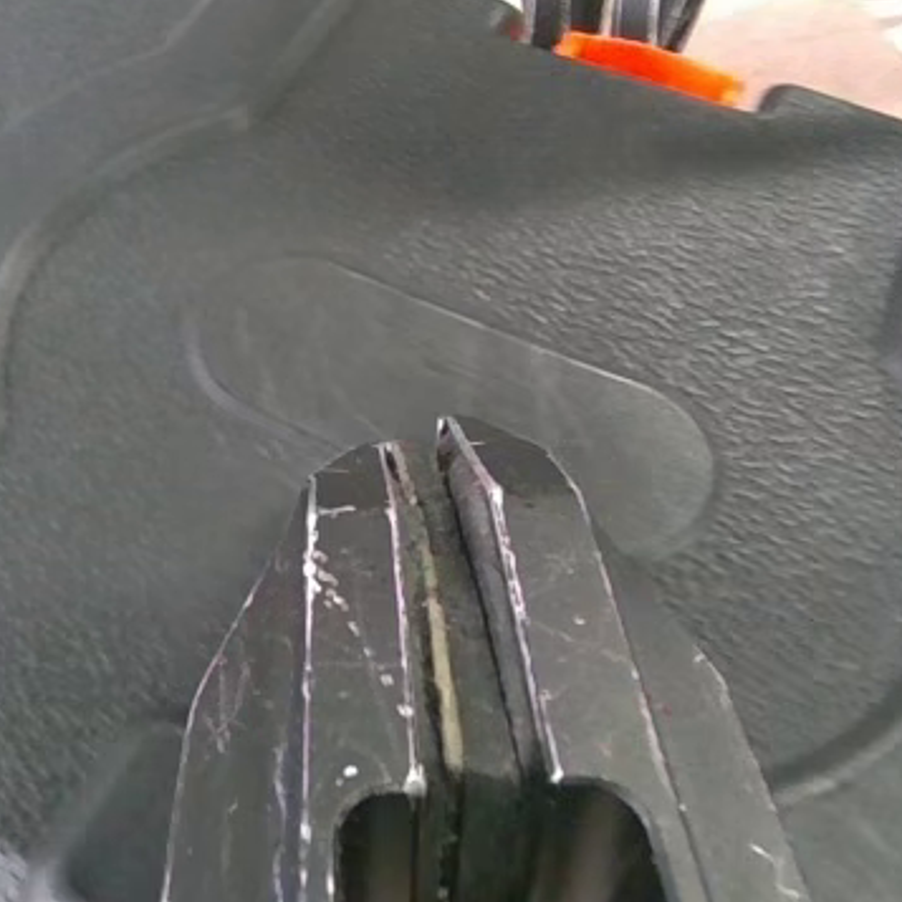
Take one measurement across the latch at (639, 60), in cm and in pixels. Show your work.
True size ≈ 2.8 cm
Edges: (564, 37), (745, 94)
Size in pixels = √((745 - 564)² + (94 - 37)²) = 190 px
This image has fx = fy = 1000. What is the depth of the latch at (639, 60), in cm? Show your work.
Distance = focal length × true size / size in pixels = 1000 × 2.8 / 190 = 14.7 cm
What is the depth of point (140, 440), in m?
0.12
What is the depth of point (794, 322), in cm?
12.1
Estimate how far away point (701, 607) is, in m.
0.12
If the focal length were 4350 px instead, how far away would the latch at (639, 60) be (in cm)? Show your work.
Distance = focal length × true size / size in pixels = 4350 × 2.8 / 190 = 64.1 cm
